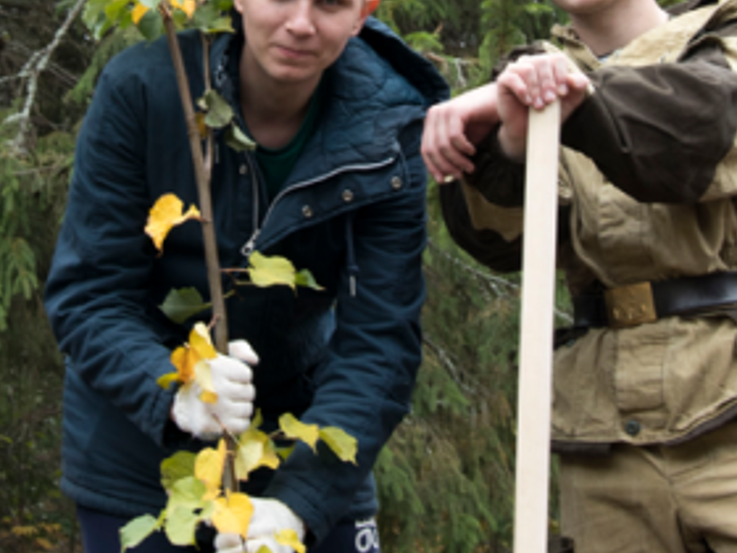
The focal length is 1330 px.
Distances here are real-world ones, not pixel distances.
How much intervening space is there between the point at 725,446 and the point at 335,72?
98 centimetres

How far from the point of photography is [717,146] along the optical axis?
231cm

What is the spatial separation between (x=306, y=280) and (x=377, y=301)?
37 centimetres

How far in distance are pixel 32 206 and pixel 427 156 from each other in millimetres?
3110

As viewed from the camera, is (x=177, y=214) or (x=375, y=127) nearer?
(x=177, y=214)

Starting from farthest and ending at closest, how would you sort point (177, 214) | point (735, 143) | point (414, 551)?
1. point (414, 551)
2. point (735, 143)
3. point (177, 214)

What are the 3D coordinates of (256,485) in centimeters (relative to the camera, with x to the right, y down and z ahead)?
(-21, 40, 254)

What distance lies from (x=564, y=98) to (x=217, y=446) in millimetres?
798

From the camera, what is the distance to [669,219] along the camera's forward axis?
250 cm

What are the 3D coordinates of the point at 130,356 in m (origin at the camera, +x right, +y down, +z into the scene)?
(-0.42, 0.14, 2.31)

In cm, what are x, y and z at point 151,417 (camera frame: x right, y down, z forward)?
(-37, 24, 226)

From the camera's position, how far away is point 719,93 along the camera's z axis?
2.31m

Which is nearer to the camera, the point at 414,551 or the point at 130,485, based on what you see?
the point at 130,485

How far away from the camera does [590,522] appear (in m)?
2.60

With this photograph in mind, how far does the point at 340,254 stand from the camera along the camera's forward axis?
2.58 meters

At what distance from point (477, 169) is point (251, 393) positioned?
607 mm

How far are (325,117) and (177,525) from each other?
2.98 feet

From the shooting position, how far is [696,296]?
8.24ft

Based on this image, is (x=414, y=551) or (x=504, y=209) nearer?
(x=504, y=209)

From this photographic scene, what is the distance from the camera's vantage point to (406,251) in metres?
2.56

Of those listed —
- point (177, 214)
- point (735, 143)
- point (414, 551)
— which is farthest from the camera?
point (414, 551)

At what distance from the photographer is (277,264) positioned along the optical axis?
207 cm

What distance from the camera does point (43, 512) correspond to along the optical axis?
32.0 ft
